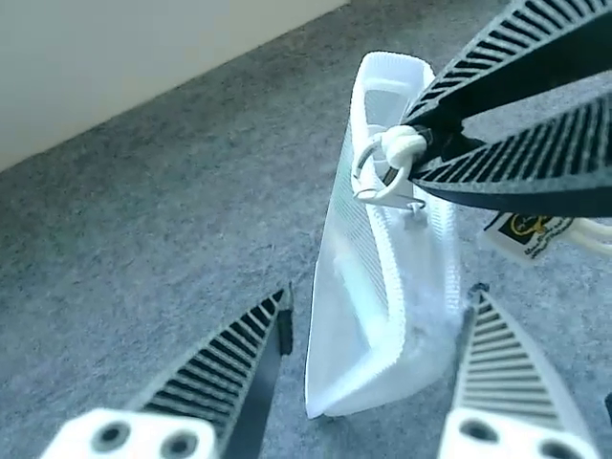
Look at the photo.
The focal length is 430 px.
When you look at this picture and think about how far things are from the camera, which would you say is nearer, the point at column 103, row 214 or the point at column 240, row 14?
The point at column 103, row 214, it seems.
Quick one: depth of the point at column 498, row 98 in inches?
The camera is 5.2 inches from the point at column 498, row 98.
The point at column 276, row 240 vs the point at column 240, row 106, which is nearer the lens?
That's the point at column 276, row 240.
